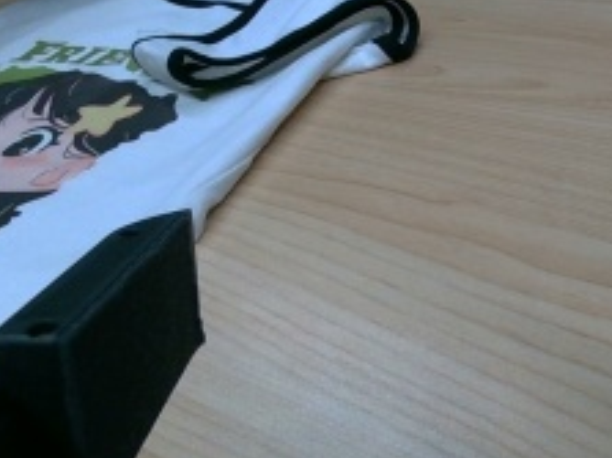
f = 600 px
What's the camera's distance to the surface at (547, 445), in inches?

5 in.

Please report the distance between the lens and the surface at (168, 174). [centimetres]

24 cm.

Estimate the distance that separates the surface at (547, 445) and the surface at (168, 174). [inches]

7 in.

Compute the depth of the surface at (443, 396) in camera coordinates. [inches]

6 in.

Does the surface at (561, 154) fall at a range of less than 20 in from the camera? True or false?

True.

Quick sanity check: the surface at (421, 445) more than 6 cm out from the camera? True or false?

True.

